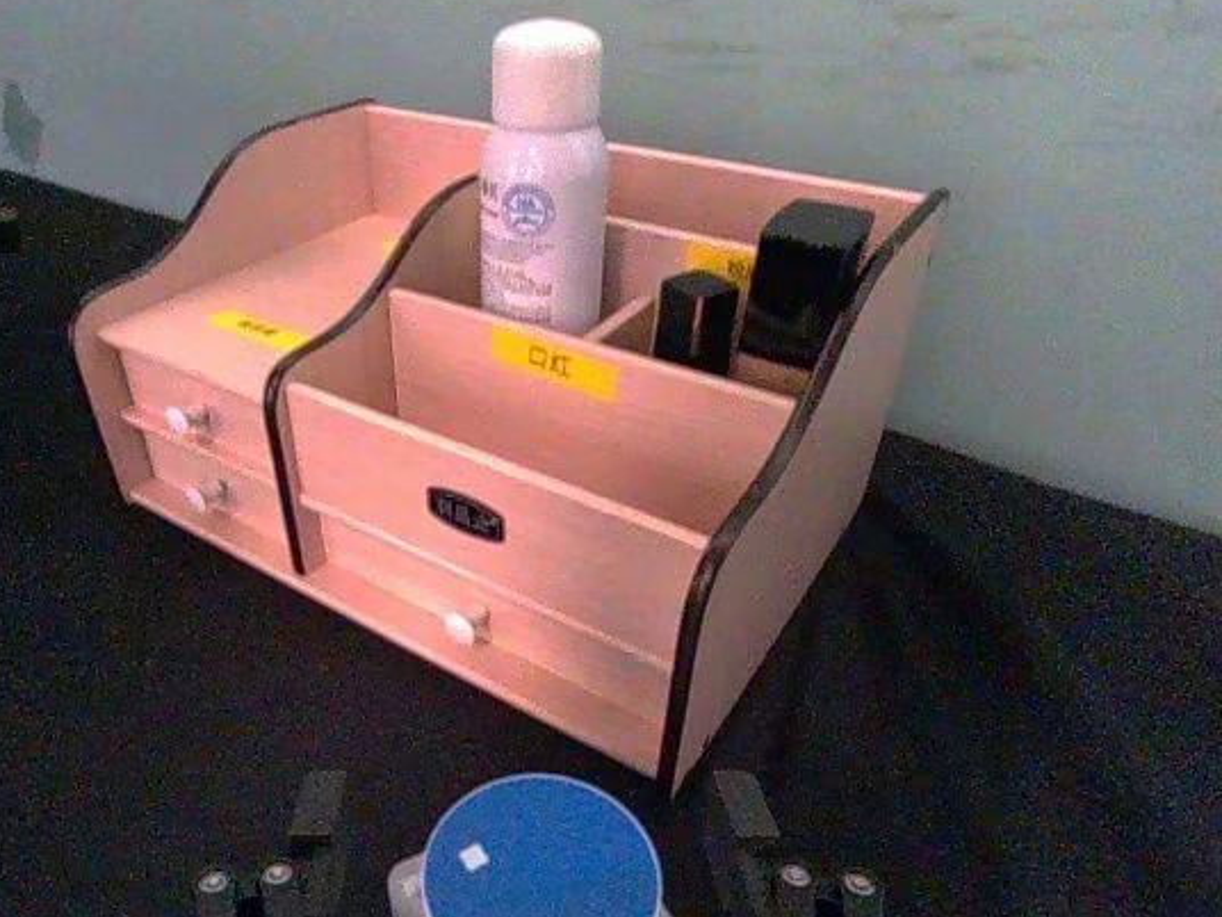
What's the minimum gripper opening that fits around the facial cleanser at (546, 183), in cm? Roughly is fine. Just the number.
4
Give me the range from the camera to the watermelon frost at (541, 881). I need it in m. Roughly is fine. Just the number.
0.20
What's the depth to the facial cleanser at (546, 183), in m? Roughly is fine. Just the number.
0.29
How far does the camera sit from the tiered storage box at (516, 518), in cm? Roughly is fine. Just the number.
27
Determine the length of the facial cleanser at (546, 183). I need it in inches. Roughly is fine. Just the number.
4
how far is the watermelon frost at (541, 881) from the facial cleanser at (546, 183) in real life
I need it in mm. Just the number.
211
